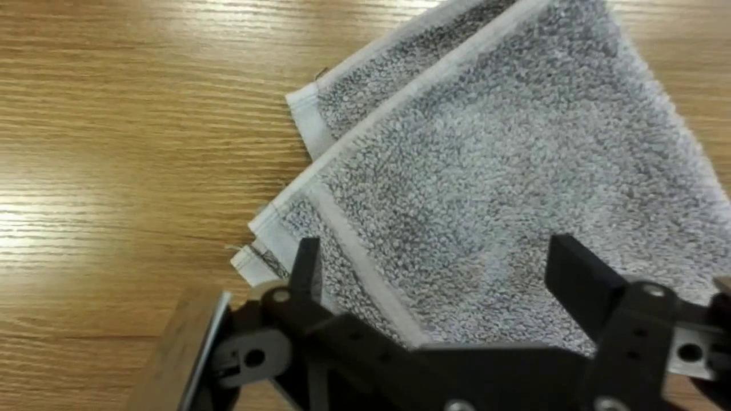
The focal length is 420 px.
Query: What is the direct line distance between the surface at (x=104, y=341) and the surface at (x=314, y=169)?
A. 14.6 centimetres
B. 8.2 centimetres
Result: A. 14.6 centimetres
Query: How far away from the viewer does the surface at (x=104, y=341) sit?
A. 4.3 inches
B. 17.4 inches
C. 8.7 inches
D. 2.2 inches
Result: C. 8.7 inches
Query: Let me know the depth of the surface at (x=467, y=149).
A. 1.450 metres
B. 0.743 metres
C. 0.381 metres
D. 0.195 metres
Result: D. 0.195 metres
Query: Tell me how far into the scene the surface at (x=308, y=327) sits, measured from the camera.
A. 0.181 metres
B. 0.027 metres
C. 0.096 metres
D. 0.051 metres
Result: C. 0.096 metres
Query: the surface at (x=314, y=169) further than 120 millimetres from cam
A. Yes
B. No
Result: A. Yes
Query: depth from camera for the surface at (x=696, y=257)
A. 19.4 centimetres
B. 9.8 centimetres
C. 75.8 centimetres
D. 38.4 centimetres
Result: A. 19.4 centimetres
